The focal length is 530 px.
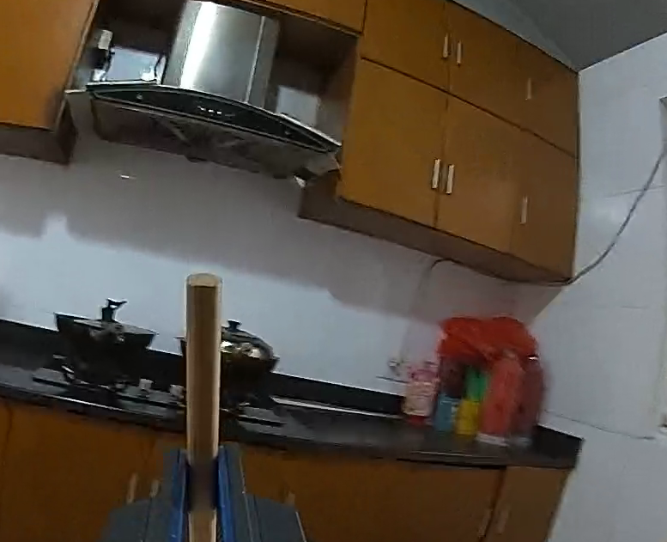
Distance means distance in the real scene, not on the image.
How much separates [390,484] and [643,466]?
3.056 ft

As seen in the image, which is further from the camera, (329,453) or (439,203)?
(439,203)

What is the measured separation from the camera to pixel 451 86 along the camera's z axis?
6.262 feet

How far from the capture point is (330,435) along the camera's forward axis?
4.943 feet

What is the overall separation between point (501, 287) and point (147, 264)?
1575 mm

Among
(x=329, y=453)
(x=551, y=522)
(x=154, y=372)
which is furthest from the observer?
(x=551, y=522)

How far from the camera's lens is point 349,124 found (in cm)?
173.4

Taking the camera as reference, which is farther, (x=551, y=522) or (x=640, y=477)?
(x=551, y=522)

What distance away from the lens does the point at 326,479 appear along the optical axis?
1426mm

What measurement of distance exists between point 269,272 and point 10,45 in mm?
1222

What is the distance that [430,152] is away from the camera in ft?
6.064

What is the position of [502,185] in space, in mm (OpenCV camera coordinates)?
(666, -332, 1972)

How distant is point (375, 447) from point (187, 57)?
1351 millimetres

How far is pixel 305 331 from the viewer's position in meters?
2.016

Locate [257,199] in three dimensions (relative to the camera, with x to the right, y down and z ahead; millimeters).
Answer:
(-279, -271, 1983)

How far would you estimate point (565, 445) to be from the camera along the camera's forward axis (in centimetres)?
187.5

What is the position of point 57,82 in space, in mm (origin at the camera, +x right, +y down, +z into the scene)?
(-792, -595, 1373)

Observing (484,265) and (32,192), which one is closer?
(32,192)

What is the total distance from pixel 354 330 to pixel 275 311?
338 mm

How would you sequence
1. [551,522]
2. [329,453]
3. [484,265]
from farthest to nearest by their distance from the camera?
[484,265]
[551,522]
[329,453]

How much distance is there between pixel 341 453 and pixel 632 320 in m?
1.211

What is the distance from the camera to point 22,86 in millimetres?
1330

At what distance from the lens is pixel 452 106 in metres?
1.904
